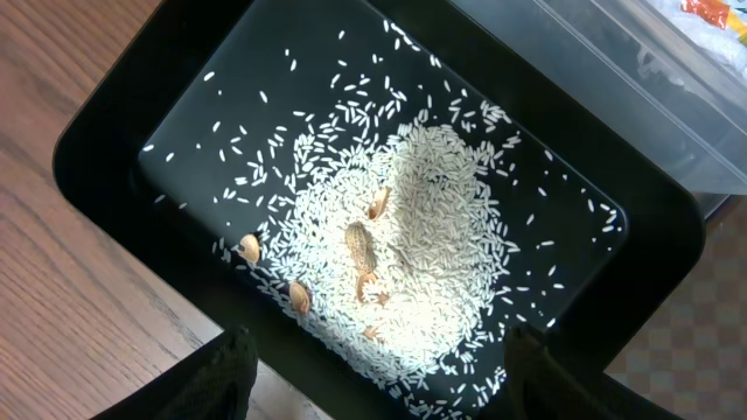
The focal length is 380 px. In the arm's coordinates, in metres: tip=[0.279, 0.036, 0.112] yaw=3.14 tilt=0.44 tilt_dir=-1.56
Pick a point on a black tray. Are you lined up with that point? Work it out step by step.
Black tray: pixel (623, 291)
Spot straight below the gripper: (375, 268)
Offset right in the image ≈ 0.127 m
Offset up in the image ≈ -0.008 m
Image right, in the arm's axes = (cos(yaw), sin(yaw)) = (cos(3.14), sin(3.14)) = (-1.000, 0.002)
Image up, in the arm's axes = (-sin(yaw), cos(yaw)) = (-0.002, -1.000)
Move = offset right × image right + offset up × image up = 0.127 × (-1.000, 0.002) + (-0.008) × (-0.002, -1.000) = (-0.127, 0.008) m
Goal = tip + move = (0.279, 0.036) + (-0.127, 0.008) = (0.152, 0.044) m
Length of the move = √((-0.127)² + 0.008²) = 0.127 m
Lined up (within 0.02 m)? 0.127 ≥ 0.02, so no
